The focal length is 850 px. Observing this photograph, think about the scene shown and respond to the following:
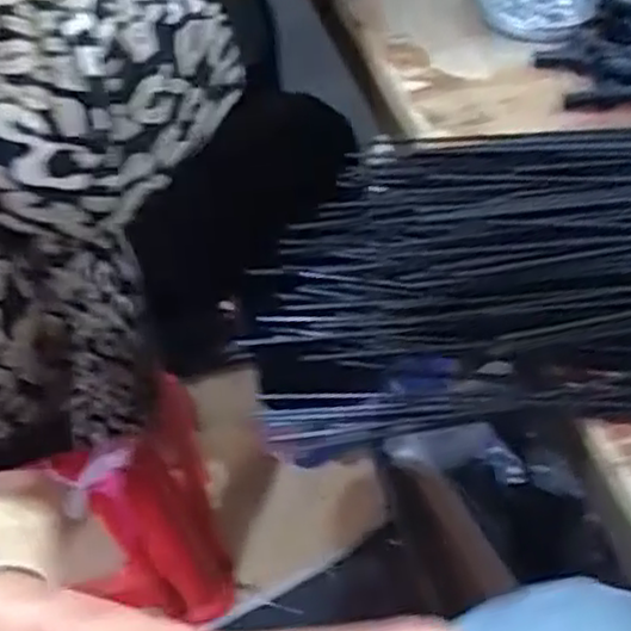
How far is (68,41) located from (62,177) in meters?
0.067

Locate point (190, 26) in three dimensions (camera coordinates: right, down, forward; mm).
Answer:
(-67, -159, 500)

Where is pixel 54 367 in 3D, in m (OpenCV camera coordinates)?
(-0.211, 0.045, 0.720)

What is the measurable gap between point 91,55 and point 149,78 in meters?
0.032

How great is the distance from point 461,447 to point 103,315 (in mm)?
481

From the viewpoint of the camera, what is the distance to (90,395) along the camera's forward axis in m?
0.743

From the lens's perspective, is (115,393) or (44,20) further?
(115,393)

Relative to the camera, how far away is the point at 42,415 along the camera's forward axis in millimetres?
721

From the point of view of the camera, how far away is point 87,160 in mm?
459

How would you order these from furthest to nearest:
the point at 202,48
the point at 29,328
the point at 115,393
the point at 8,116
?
the point at 115,393
the point at 29,328
the point at 202,48
the point at 8,116

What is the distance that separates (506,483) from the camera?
3.250 feet

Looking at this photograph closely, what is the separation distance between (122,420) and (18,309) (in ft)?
0.573

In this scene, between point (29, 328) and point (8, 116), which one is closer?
point (8, 116)

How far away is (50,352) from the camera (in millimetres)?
706

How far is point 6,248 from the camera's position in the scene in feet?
2.031

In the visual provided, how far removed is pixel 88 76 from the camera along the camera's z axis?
0.458 metres

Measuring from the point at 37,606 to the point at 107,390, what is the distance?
452 millimetres

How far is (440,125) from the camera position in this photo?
559 millimetres

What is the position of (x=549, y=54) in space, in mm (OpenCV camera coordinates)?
(166, -183, 599)

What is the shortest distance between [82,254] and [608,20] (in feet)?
1.359

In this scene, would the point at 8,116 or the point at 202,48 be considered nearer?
the point at 8,116

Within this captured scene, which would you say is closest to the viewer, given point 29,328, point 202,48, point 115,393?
point 202,48

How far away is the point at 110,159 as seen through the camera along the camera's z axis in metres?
0.465
